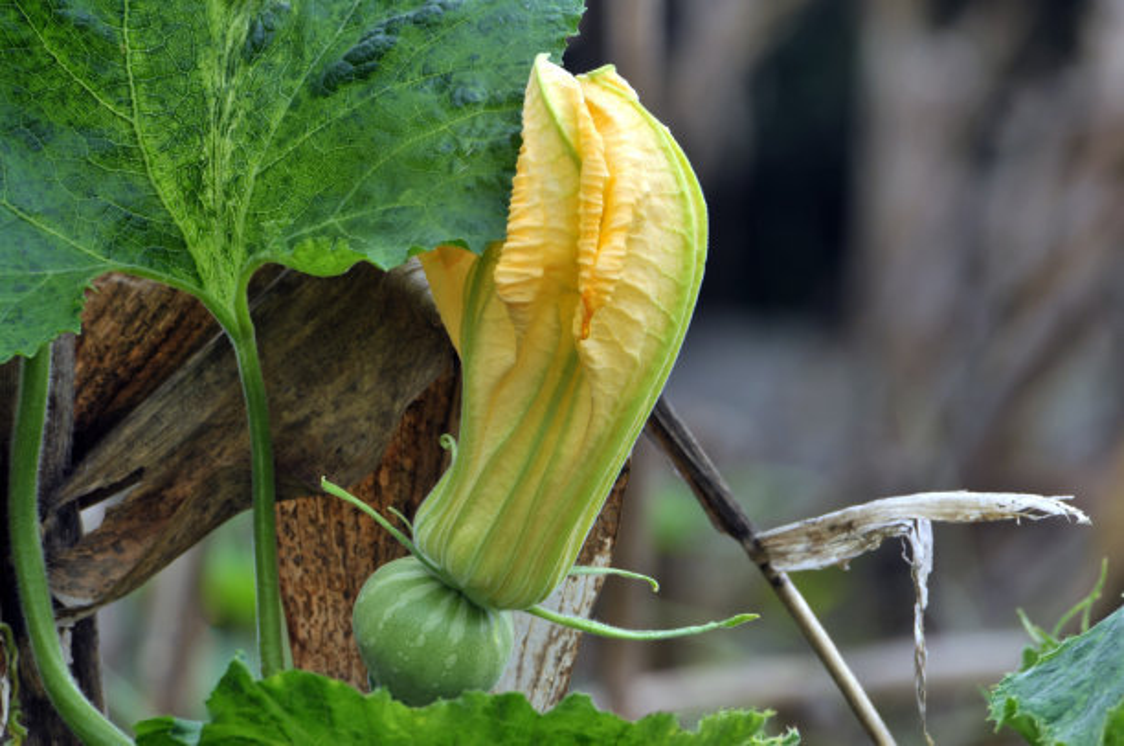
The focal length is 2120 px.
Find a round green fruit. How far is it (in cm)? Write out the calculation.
Position in the image: (427, 634)
Endpoints: (357, 599), (502, 671)
Apparent span = √((502 - 357)² + (671 - 599)²) = 162 px
Physical span ≈ 3.6 cm
Distance from the camera = focal length × physical span / apparent span = 2120 × 3.6 / 162 = 47.1 cm
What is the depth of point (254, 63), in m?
0.468
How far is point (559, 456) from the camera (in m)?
0.459
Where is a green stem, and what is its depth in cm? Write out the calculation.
Position in the image: (259, 491)
Endpoints: (245, 293), (274, 671)
Apparent span = √((274 - 245)² + (671 - 293)²) = 379 px
Physical span ≈ 8.6 cm
Distance from the camera = focal length × physical span / apparent span = 2120 × 8.6 / 379 = 48.1 cm
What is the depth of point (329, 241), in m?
0.463
